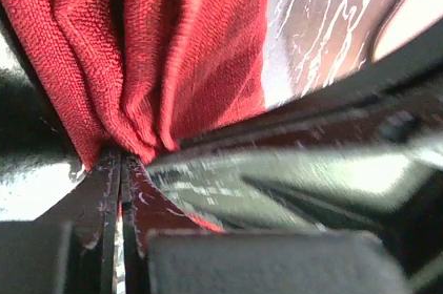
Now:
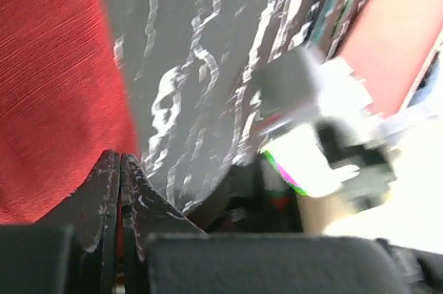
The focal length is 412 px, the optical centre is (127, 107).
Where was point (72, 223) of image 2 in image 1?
on the gripper
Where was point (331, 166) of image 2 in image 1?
out of view
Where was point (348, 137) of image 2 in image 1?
out of view
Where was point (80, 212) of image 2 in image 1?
on the gripper
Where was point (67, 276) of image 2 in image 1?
on the gripper
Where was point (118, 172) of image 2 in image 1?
on the gripper
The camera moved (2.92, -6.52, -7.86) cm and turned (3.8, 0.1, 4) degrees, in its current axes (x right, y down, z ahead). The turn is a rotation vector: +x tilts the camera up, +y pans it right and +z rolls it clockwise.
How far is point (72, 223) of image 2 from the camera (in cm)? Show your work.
Match in image 1: it moves with the camera, so can't triangulate
Estimated depth ≈ 8.2 cm
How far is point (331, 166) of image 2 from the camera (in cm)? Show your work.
Match in image 1: out of view, so can't triangulate
Estimated depth ≈ 12.9 cm
